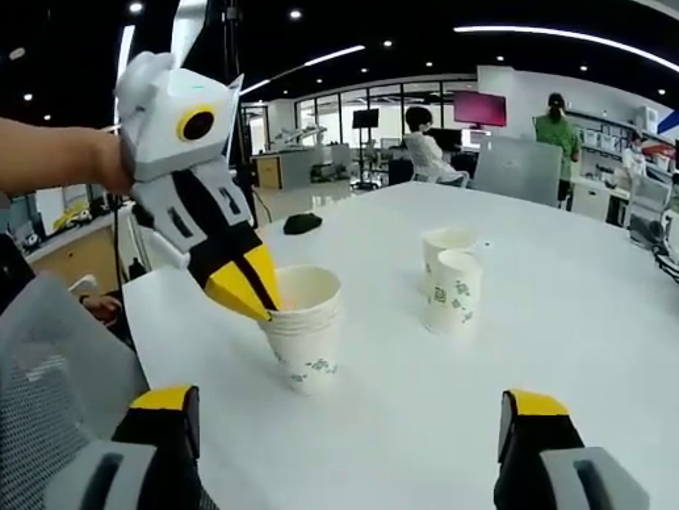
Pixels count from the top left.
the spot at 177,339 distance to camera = 30.8 centimetres
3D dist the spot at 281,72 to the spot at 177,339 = 580.3 centimetres
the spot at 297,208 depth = 394.7 centimetres
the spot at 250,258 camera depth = 18.4 centimetres
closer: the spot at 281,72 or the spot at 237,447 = The spot at 237,447
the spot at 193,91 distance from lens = 13.0 centimetres
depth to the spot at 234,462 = 16.4 centimetres
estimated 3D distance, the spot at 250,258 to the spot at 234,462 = 16.4 centimetres
